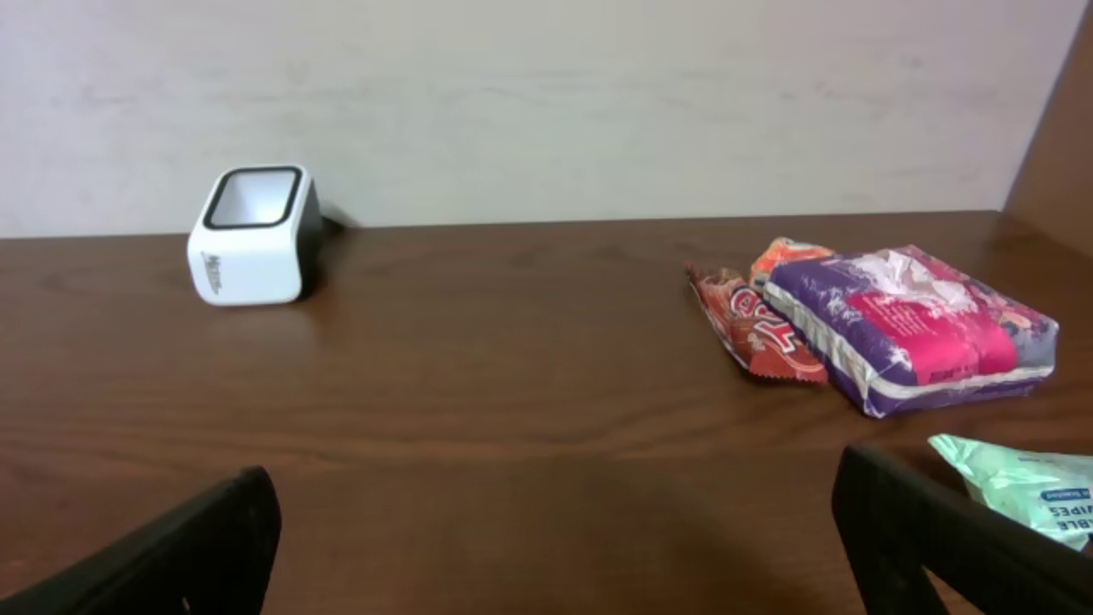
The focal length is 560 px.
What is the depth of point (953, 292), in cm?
35.8
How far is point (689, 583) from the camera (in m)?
0.256
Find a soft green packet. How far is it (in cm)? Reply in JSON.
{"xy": [1030, 486], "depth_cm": 25.1}
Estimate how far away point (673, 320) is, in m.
0.448
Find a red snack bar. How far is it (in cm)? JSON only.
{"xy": [760, 340], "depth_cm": 36.9}
